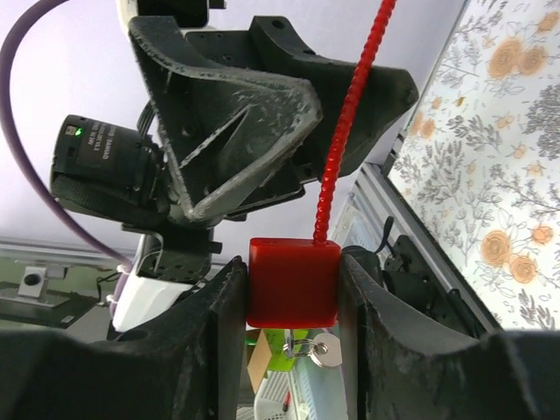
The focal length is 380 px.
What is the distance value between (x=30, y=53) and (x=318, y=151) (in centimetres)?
56.2

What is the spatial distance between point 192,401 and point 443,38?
691mm

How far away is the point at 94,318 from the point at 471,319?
655 millimetres

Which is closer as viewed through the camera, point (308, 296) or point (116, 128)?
point (308, 296)

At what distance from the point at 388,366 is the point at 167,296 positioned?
0.36 meters

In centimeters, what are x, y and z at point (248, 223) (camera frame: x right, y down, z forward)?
(-6.3, 2.8, 78.2)

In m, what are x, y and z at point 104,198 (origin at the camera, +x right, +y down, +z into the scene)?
(-0.117, -0.008, 0.257)

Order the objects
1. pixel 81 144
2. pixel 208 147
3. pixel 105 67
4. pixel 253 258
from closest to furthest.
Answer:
pixel 253 258
pixel 208 147
pixel 81 144
pixel 105 67

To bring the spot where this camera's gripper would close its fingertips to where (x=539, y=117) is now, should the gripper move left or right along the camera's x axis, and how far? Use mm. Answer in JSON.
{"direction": "right", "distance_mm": 259}

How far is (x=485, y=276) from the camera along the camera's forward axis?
1.342 feet

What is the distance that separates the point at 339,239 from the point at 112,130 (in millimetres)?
596

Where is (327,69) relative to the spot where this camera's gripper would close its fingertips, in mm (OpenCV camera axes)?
(16, -82, 19)

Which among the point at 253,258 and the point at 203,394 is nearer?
the point at 203,394

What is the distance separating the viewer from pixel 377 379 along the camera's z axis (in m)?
0.07

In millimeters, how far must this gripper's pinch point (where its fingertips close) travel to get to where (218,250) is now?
182

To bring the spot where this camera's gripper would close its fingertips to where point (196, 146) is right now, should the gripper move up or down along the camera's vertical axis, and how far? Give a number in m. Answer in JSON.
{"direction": "up", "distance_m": 0.048}

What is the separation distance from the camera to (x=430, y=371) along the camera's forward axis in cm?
4.7

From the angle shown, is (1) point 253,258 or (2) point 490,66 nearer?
(1) point 253,258

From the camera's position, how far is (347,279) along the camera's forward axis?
0.11m

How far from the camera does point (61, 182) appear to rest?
0.24m

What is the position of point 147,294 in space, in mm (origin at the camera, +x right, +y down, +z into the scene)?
(-136, 87, 392)

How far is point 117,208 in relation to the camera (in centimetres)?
26.8

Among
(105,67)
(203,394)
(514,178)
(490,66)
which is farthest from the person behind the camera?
(105,67)

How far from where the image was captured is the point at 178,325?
0.08 meters

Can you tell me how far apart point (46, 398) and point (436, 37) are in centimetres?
70.8

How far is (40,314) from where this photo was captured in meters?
0.63

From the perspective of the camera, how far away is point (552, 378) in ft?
0.10
